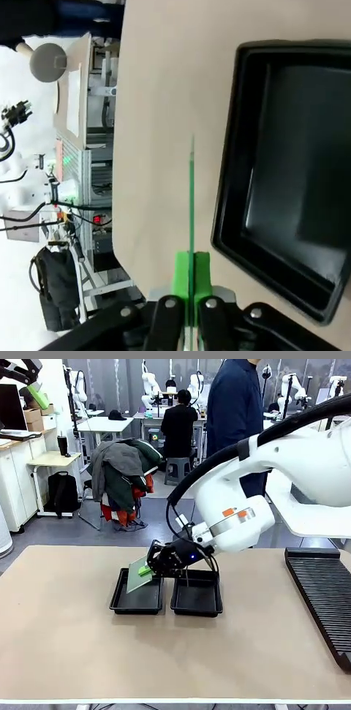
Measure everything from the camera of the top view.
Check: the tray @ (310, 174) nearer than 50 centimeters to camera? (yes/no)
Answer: yes
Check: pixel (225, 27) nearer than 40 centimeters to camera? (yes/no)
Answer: yes
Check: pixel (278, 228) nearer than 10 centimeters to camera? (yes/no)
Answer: no
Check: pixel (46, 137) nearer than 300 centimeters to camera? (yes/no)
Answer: yes
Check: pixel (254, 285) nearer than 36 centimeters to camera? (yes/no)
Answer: yes
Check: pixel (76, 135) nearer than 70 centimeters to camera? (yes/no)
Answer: no
